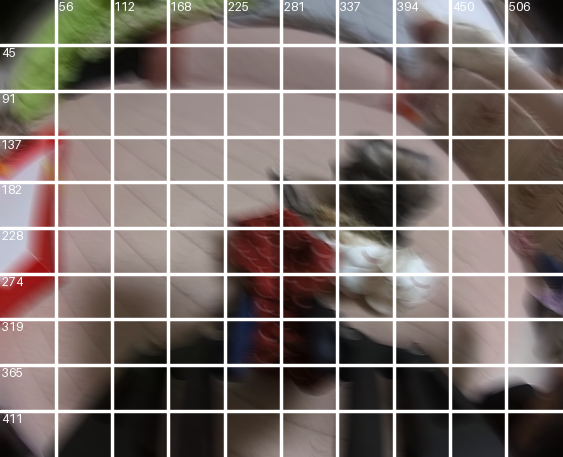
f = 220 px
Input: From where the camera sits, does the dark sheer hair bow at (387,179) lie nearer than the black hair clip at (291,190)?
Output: Yes.
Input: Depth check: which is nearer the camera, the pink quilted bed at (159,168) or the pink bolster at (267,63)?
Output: The pink quilted bed.
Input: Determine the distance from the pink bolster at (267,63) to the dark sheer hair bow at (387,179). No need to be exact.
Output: 47 cm.
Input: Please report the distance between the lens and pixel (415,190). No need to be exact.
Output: 15 cm.
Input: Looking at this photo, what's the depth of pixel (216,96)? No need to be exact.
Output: 33 cm.
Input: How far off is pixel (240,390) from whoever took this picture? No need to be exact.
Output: 9 cm.
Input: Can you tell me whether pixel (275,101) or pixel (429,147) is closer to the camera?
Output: Pixel (275,101).
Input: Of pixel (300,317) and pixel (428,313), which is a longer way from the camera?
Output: Pixel (428,313).
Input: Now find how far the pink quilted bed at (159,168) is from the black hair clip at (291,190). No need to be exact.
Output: 13 cm.
